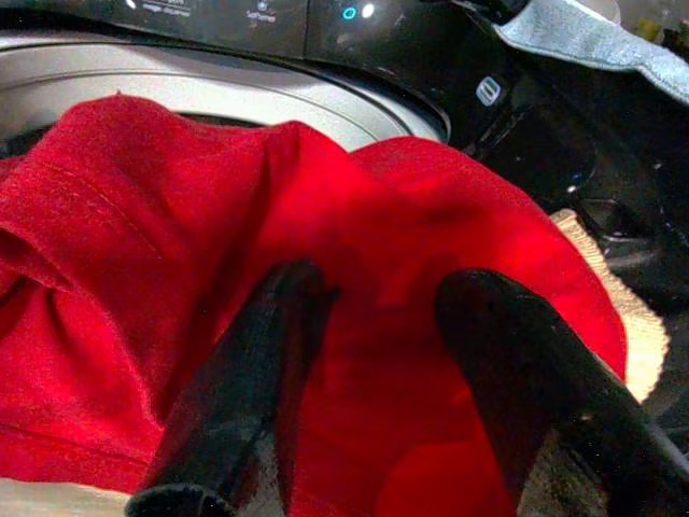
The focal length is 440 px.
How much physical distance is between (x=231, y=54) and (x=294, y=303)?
0.382 meters

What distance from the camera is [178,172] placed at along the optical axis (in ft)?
0.299

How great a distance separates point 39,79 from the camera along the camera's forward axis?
0.399 metres

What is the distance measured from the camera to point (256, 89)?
44.1cm

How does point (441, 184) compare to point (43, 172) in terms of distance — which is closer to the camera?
point (43, 172)

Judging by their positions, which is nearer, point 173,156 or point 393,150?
point 173,156

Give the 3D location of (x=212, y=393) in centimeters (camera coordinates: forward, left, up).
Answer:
(6.0, 1.8, -1.9)

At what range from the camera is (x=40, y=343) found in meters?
0.087

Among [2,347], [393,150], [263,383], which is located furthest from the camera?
[393,150]

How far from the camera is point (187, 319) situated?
0.278ft

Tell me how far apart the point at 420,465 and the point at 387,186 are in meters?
0.067

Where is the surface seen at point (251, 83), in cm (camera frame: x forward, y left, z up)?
(43.8, 9.4, 17.1)

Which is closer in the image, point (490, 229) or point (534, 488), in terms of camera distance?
point (534, 488)

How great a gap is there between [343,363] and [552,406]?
55 millimetres

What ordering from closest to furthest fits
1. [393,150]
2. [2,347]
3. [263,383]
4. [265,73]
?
1. [263,383]
2. [2,347]
3. [393,150]
4. [265,73]

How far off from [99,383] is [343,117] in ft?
1.219

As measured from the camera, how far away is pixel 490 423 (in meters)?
0.076

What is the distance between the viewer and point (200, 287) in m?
0.088

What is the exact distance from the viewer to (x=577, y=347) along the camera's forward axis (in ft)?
0.217

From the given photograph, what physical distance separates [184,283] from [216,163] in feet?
0.092

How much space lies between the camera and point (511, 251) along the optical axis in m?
0.114

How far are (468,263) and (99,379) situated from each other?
0.291 feet

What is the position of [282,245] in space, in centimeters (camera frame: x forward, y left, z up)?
(10.8, 1.5, 0.2)
